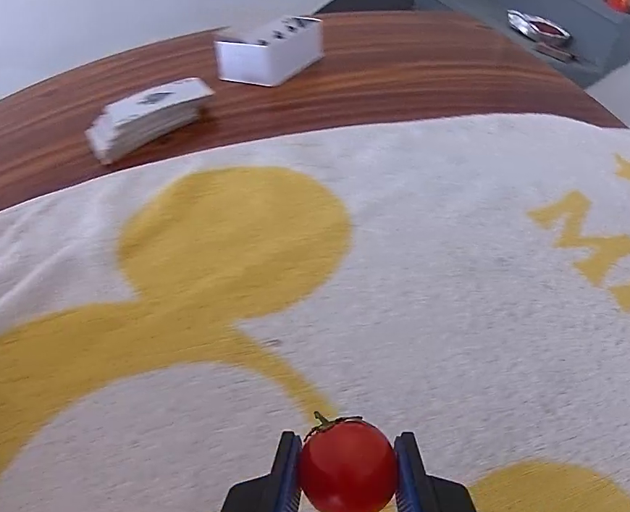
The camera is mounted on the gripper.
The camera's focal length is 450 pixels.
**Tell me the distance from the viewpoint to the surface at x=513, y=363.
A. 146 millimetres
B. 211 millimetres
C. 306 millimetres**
B

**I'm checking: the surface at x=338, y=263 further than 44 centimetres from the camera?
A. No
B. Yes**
A

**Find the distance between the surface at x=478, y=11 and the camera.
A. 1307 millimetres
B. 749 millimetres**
A

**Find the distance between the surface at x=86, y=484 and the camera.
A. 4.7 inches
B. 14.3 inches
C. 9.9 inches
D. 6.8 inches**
D

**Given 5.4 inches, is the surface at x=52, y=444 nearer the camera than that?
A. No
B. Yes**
A

